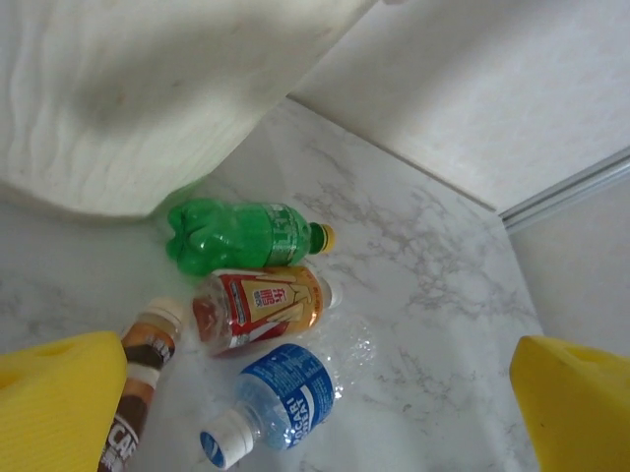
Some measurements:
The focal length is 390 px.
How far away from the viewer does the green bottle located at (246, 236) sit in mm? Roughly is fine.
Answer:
305 millimeters
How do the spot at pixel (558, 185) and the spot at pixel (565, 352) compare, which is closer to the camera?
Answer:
the spot at pixel (565, 352)
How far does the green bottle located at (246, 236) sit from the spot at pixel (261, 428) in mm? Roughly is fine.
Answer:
138 millimeters
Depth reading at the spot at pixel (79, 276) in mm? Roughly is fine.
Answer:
268 millimeters
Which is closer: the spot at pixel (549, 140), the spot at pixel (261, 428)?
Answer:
the spot at pixel (261, 428)
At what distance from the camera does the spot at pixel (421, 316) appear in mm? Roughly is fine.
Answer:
494 millimeters
